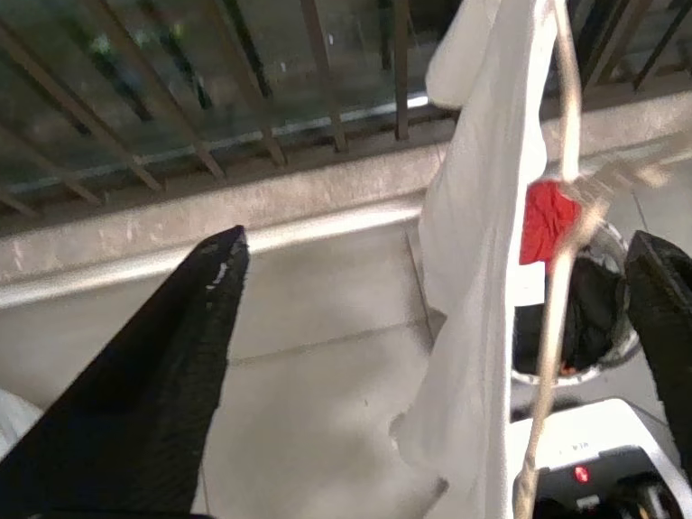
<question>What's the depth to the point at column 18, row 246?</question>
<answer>1.358 meters</answer>
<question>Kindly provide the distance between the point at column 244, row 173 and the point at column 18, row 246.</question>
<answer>0.543 meters</answer>
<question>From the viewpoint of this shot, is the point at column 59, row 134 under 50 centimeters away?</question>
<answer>no</answer>
